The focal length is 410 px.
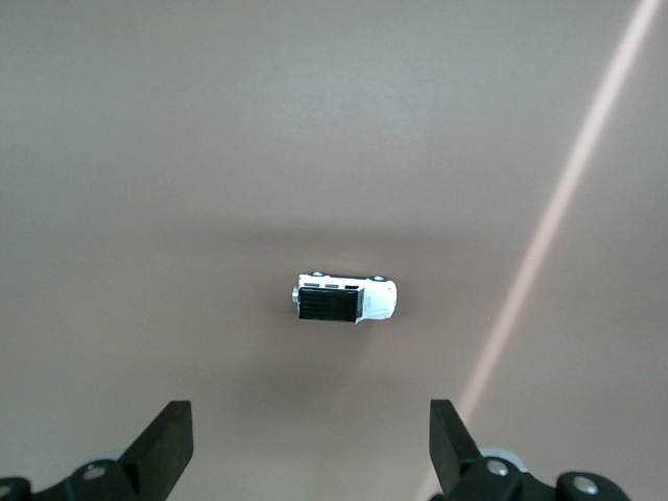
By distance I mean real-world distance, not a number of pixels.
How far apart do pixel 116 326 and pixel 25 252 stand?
0.15 meters

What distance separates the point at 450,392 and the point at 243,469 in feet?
1.09

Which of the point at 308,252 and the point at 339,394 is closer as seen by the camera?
the point at 308,252

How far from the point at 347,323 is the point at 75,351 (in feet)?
1.29

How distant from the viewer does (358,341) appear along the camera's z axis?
1.833 ft

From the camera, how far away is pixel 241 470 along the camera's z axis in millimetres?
613

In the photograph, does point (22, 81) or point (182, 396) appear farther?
point (182, 396)

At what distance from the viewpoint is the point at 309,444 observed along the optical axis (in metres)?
0.60

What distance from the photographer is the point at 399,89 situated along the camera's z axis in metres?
0.48

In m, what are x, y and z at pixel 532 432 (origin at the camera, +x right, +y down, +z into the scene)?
(0.284, 0.258, 0.582)

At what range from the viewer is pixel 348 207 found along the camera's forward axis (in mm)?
516

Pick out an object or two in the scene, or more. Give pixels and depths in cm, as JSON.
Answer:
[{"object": "jeep", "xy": [344, 299], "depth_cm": 49.2}]

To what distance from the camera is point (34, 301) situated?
1.833 ft

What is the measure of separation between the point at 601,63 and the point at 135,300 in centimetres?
65.8

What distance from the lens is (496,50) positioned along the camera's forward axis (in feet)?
1.53

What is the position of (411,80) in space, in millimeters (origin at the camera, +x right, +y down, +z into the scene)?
(88, -207, 478)

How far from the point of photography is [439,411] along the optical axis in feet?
0.45
